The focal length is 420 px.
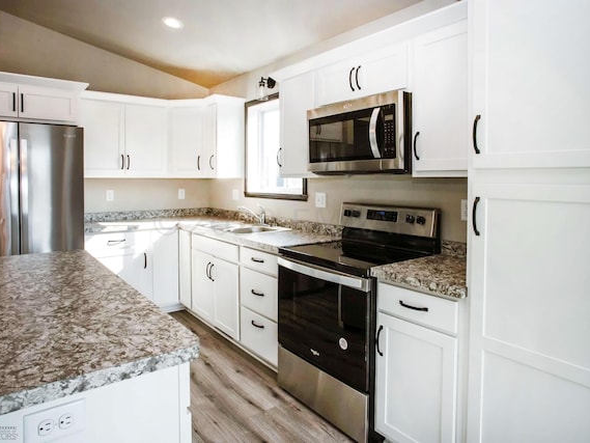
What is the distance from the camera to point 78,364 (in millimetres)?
858

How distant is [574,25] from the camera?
4.29 feet

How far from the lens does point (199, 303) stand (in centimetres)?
369

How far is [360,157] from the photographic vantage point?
2.30 m

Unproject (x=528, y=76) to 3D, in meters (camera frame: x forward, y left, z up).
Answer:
(1.42, -0.77, 0.48)

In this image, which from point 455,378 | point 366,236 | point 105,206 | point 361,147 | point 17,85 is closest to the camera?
point 455,378

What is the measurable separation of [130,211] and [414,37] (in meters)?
3.28

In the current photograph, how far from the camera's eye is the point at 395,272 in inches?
73.9

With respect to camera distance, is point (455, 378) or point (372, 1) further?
point (372, 1)

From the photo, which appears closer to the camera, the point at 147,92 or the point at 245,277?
the point at 245,277

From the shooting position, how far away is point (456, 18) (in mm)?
1891

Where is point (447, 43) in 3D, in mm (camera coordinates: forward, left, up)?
(1948, -693, 811)

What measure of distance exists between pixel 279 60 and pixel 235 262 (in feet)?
5.88

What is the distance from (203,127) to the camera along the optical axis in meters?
4.14

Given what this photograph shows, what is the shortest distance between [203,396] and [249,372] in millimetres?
401

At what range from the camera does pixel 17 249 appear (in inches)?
121

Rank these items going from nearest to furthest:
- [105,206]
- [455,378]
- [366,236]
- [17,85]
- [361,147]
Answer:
[455,378]
[361,147]
[366,236]
[17,85]
[105,206]

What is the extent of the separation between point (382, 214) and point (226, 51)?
2.09 meters

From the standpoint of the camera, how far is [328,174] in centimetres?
264

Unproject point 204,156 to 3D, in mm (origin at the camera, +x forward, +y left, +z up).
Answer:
(4145, 885, 640)

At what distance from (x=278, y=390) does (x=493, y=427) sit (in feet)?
4.43

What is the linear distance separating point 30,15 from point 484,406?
14.2ft

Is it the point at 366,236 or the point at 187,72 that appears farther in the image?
the point at 187,72
